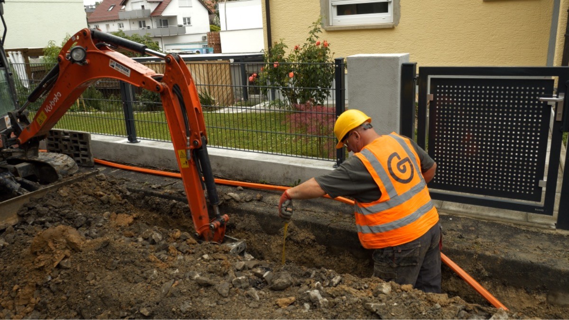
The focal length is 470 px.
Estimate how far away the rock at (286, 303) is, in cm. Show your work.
Edges: (275, 303), (295, 300)
Physical span ≈ 16.0 cm
Span in pixels = sqrt((295 - 275)^2 + (303 - 300)^2) = 20 px
Distance from the camera = focal length * physical span / span in pixels = 470 * 16.0 / 20 = 376.0 cm
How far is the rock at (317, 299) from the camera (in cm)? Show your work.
Edges: (310, 290), (325, 307)
Physical span ≈ 17.9 cm
Span in pixels = sqrt((325 - 310)^2 + (307 - 290)^2) = 23 px
Distance from the camera = focal length * physical span / span in pixels = 470 * 17.9 / 23 = 365.8 cm
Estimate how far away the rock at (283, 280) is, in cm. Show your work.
Edges: (270, 289), (288, 272)
Physical span ≈ 21.0 cm
Span in pixels = sqrt((288 - 270)^2 + (289 - 272)^2) = 25 px
Distance from the camera = focal length * physical span / span in pixels = 470 * 21.0 / 25 = 394.8 cm
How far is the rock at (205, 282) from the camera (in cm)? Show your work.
Edges: (194, 279), (214, 283)
Physical span ≈ 17.3 cm
Span in pixels = sqrt((214 - 194)^2 + (283 - 279)^2) = 20 px
Distance from the camera = focal length * physical span / span in pixels = 470 * 17.3 / 20 = 406.6 cm
